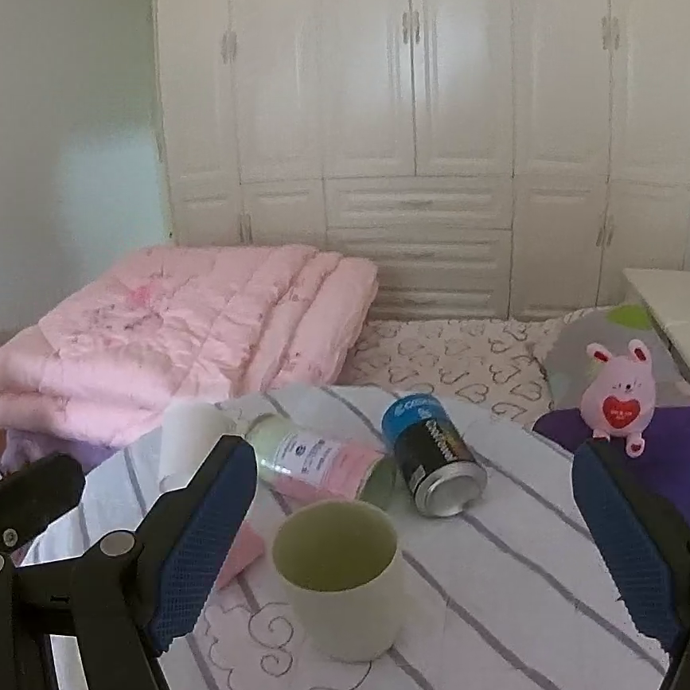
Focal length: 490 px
If the black-blue can at pixel (444, 476) and the white paper cup at pixel (338, 563) were packed in a box in reverse order from how the photo shows them, which side would the white paper cup at pixel (338, 563) be on, right or left?
a: left b: right
b
If a person has spotted the white paper cup at pixel (338, 563), is looking rightward in the picture the right advice for finding the black-blue can at pixel (444, 476)?
a: no b: yes
b
